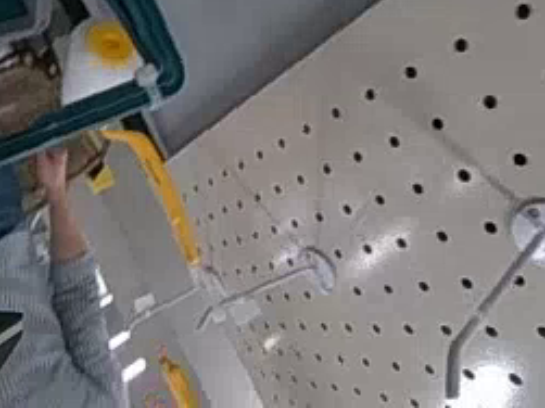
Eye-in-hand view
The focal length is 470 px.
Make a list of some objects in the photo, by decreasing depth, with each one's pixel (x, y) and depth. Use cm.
metal pegboard hook: [322, 272], 34.2 cm
yellow plastic tool: [142, 146], 30.4 cm

